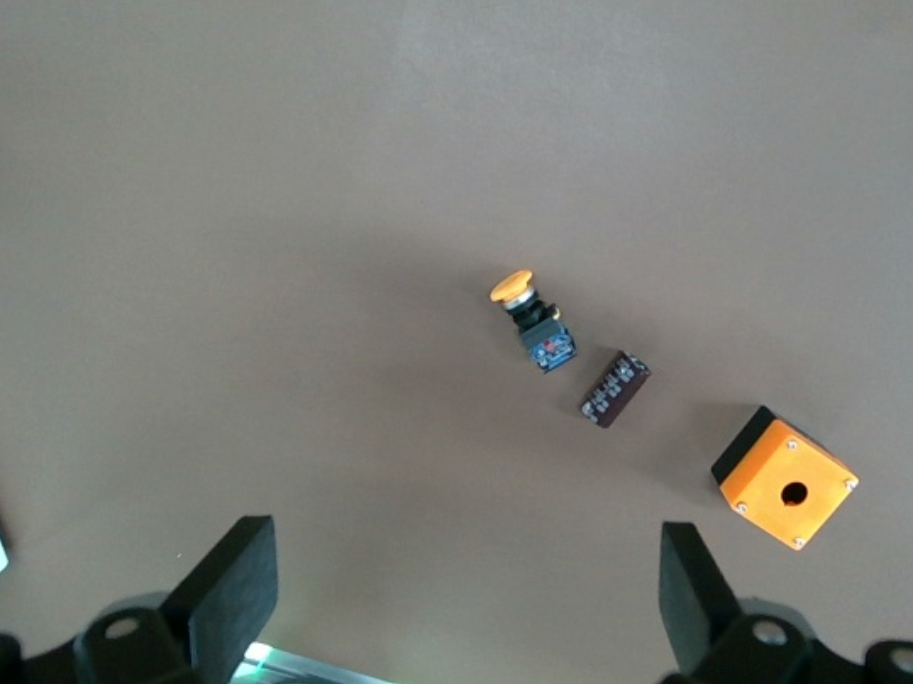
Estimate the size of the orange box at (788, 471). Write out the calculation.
Actual size ≈ 8.1 cm
Edge pixels: (749, 520), (813, 441)
Size in the image = √((813 - 749)² + (520 - 441)²) = 102 px
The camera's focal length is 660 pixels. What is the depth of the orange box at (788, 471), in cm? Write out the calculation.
Distance = focal length · actual size / size in the image = 660 · 8.1 / 102 = 52.4 cm
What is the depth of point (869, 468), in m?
0.577
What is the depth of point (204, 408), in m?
0.579
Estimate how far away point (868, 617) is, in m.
0.610
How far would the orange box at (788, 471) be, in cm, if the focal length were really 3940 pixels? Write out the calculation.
Distance = focal length · actual size / size in the image = 3940 · 8.1 / 102 = 312.9 cm
